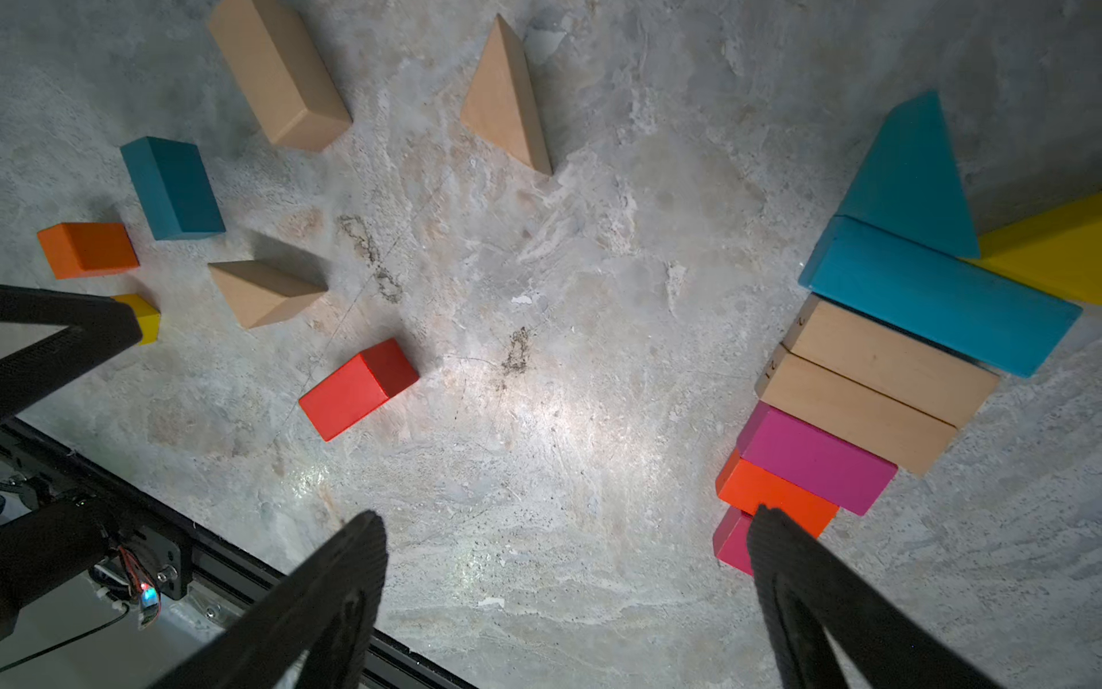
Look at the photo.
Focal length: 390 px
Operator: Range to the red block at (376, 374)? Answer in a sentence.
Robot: The red block at (376, 374) sits 21.3 cm from the camera.
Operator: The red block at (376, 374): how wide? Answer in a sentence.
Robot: In reality, the red block at (376, 374) is 2.9 cm wide.
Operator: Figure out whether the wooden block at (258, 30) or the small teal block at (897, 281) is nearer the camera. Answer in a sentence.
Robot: For the small teal block at (897, 281) versus the wooden block at (258, 30), closer to the camera is the small teal block.
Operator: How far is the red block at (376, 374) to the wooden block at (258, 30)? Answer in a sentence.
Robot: The real-world distance between the red block at (376, 374) and the wooden block at (258, 30) is approximately 16.5 cm.
